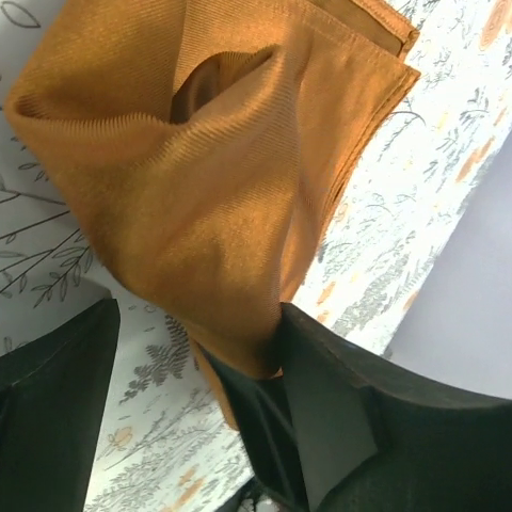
I need to know whether the cloth at <198, 130> is less than 2 inches from the hand's fingertips. True or false? False
